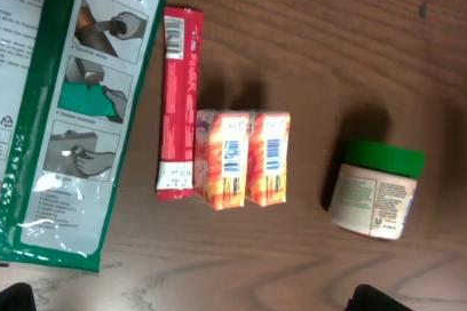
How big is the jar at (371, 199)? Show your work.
True size ≈ 8.1 cm
Endpoints: (361, 233), (388, 145)
Apparent size = √((388 − 361)² + (233 − 145)²) = 92 px
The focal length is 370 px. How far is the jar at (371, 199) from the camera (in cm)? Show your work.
Distance from the camera = focal length × true size ÷ apparent size = 370 × 8.1 ÷ 92 = 32.6 cm
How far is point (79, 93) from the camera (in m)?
0.27
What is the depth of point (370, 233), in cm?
32.5
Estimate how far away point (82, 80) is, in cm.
27.2
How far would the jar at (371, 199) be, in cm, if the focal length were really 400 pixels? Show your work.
Distance from the camera = focal length × true size ÷ apparent size = 400 × 8.1 ÷ 92 = 35.2 cm
